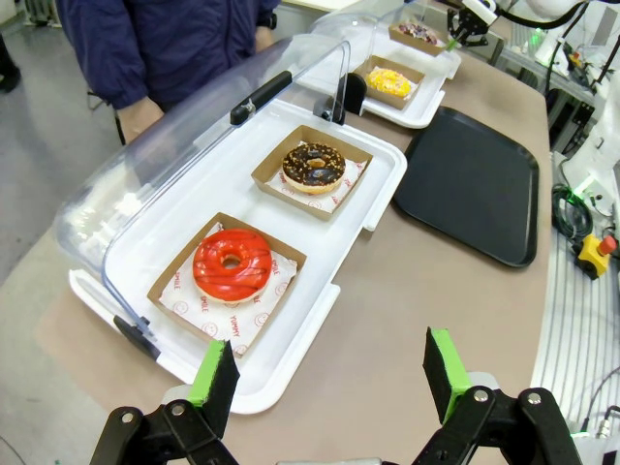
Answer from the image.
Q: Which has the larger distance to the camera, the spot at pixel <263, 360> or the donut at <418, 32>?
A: the donut at <418, 32>
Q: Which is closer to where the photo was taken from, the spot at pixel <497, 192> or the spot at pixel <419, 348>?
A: the spot at pixel <419, 348>
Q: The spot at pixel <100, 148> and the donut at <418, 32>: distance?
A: 1.821 m
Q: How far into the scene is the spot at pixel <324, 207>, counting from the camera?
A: 0.482 m
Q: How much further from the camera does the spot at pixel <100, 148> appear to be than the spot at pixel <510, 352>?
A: 1.373 m
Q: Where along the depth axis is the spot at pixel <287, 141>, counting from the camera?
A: 0.523 m
